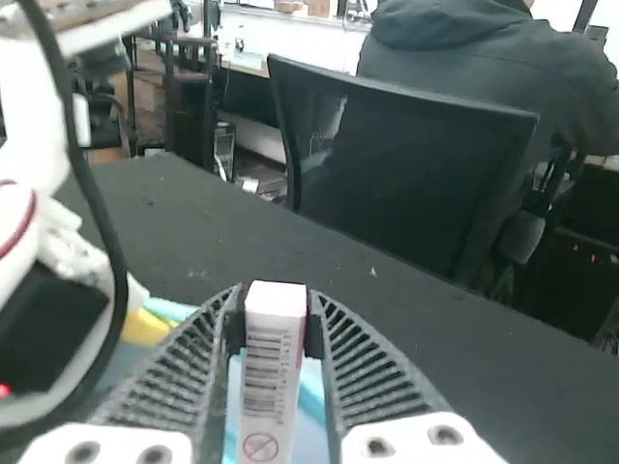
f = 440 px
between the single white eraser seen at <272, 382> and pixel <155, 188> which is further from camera Pixel <155, 188>
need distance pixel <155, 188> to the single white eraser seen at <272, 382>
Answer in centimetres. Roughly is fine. Around 48 centimetres
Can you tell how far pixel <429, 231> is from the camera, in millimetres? Around 694 millimetres
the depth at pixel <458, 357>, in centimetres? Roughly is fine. Around 35 centimetres
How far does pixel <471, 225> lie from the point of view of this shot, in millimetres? Around 645 millimetres
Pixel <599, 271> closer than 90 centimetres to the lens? No
